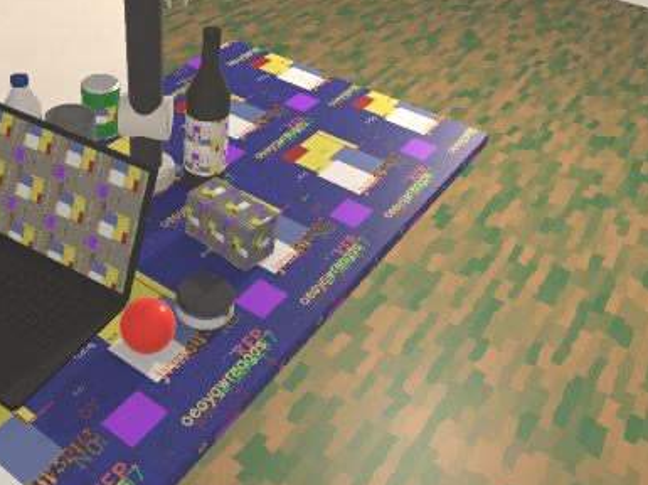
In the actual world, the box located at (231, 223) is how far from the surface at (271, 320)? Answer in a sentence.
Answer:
The straight-line distance between the box located at (231, 223) and the surface at (271, 320) is 0.16 metres.
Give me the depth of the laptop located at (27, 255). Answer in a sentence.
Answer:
The depth at the laptop located at (27, 255) is 1.15 metres.
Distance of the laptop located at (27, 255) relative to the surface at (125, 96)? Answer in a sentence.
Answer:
The real-world distance between the surface at (125, 96) and the laptop located at (27, 255) is approximately 0.31 metres.
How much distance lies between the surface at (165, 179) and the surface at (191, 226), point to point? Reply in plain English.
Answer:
Straight-line distance, the surface at (165, 179) to the surface at (191, 226): 0.13 metres.
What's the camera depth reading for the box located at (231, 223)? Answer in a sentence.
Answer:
The box located at (231, 223) lies at roughly 1.17 metres from the camera.
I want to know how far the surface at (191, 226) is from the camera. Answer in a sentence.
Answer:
From the lens, the surface at (191, 226) is about 1.24 metres away.
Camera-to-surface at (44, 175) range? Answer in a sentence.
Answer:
From where the picture was taken, the surface at (44, 175) is about 1.11 metres away.
